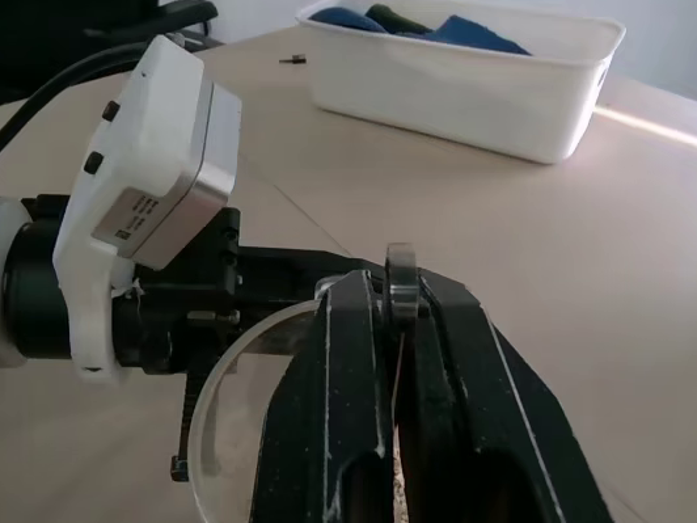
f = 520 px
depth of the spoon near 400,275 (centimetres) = 7
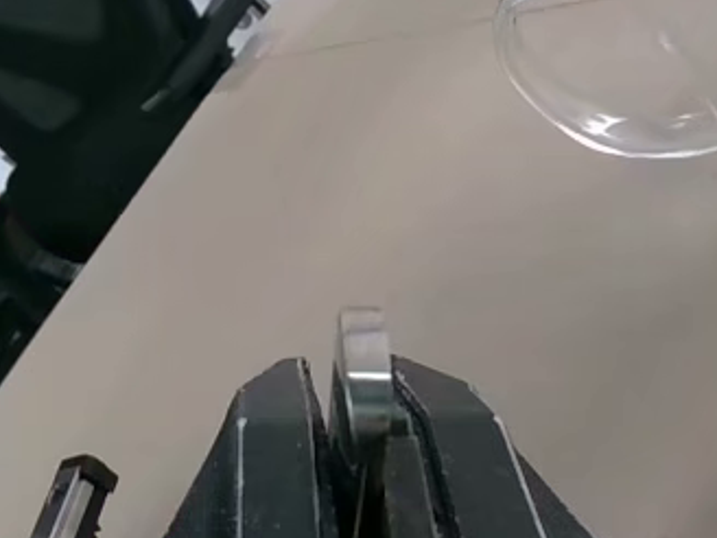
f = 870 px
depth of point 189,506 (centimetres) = 7
